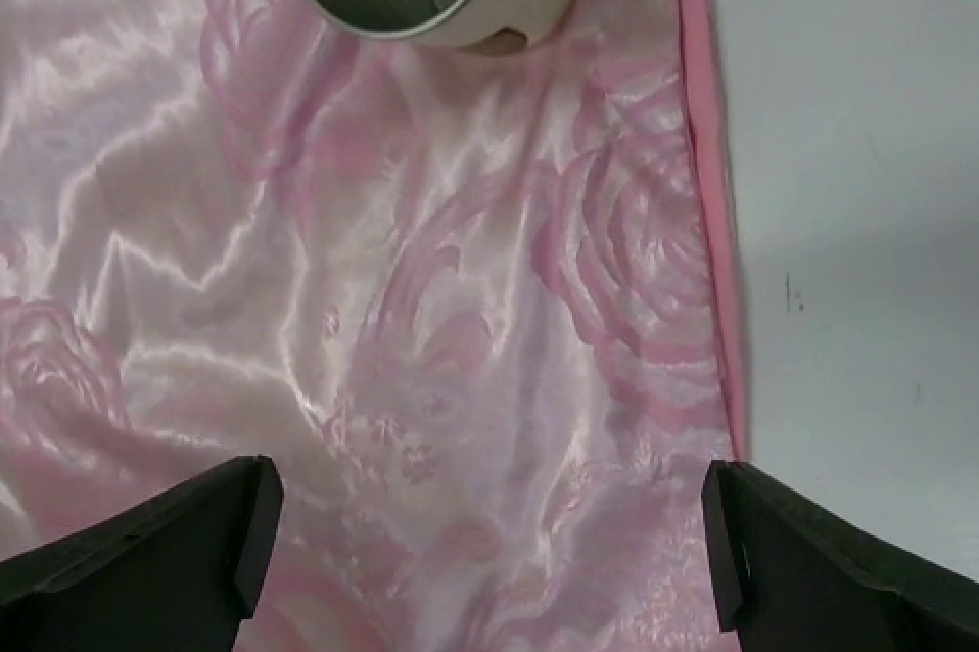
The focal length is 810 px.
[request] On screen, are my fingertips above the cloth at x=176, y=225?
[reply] No.
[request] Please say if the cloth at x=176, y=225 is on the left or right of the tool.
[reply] Left.
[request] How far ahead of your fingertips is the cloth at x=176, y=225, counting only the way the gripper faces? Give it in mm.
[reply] 208 millimeters.
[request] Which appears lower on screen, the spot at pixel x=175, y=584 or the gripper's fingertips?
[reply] The spot at pixel x=175, y=584.
